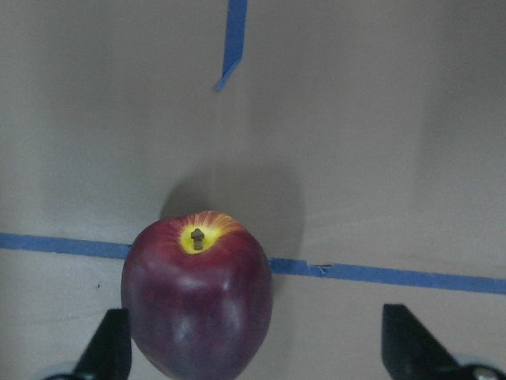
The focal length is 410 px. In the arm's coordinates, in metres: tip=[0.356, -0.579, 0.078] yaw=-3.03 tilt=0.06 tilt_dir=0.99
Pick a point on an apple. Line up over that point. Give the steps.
Apple: at (198, 278)
Spot straight below the gripper: (251, 285)
Gap right in the picture ≈ -0.024 m
Gap up in the picture ≈ 0.006 m
Picture right, in the arm's axes = (cos(yaw), sin(yaw)) = (cos(-3.03), sin(-3.03)) = (-0.994, -0.111)
Picture up, in the arm's axes = (-sin(yaw), cos(yaw)) = (0.111, -0.994)
Move = gap right × picture right + gap up × picture up = -0.024 × (-0.994, -0.111) + 0.006 × (0.111, -0.994) = (0.025, -0.003) m
Goal = tip + move = (0.356, -0.579) + (0.025, -0.003) = (0.381, -0.582) m
Distance to move = √(0.025² + (-0.003)²) = 0.025 m
Lined up to begin with (within 0.02 m)? 0.025 ≥ 0.02, so no
